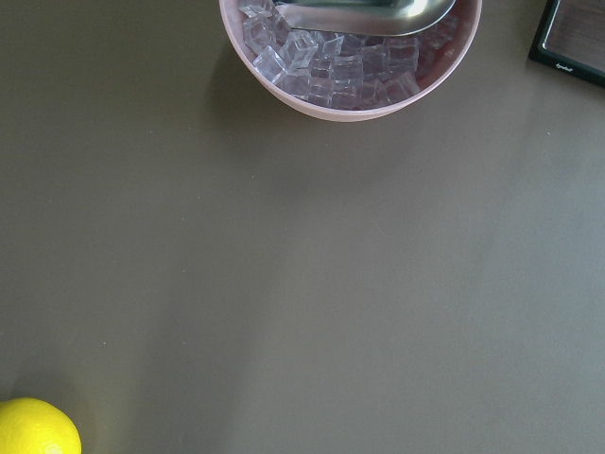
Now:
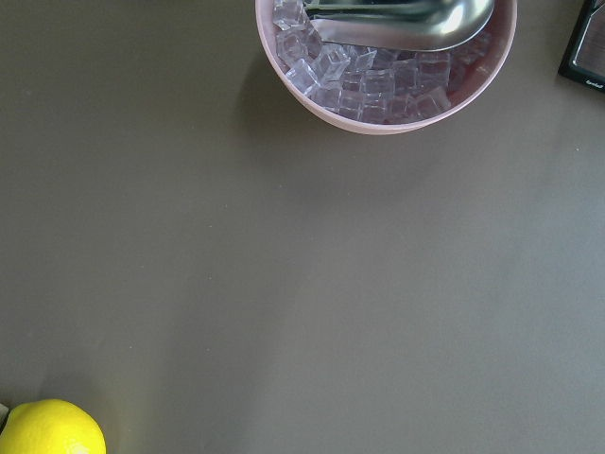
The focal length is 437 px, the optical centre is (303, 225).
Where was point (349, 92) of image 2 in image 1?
[318, 79]
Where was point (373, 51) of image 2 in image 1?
[341, 37]
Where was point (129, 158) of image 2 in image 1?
[98, 151]
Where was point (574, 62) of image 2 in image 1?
[543, 46]
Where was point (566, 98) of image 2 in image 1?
[537, 83]
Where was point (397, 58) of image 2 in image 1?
[365, 43]
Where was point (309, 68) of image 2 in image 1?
[277, 55]
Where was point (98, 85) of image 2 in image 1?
[64, 77]
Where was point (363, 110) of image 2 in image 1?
[332, 97]
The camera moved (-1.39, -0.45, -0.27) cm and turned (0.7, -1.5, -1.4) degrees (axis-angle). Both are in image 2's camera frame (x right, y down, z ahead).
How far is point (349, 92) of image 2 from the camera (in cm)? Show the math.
Match in image 1: (318, 79)
Lens distortion: small
Corrected for the turn = (318, 79) rotated by (-0.7, 1.5, 1.4) degrees = (333, 85)
Parallax in x = 333 - 349 = -16 px
Pixels from centre = 333 - 303 = 30 px
Depth = (focal length * move right - pixels from centre * move ahead) / parallax = (437 * (-1.39) - 30 * (-0.27)) / (-16) = (-607.43 - (-8.1)) / (-16) = -599.33 / (-16) = 37.5 cm
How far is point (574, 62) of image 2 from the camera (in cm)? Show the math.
Match in image 1: (543, 46)
Lens distortion: small
Corrected for the turn = (543, 46) rotated by (-0.7, 1.5, 1.4) degrees = (561, 56)
Parallax in x = 561 - 574 = -13 px
Pixels from centre = 561 - 303 = 258 px
Depth = (focal length * move right - pixels from centre * move ahead) / parallax = (437 * (-1.39) - 258 * (-0.27)) / (-13) = (-607.43 - (-69.66)) / (-13) = -537.77 / (-13) = 41.4 cm
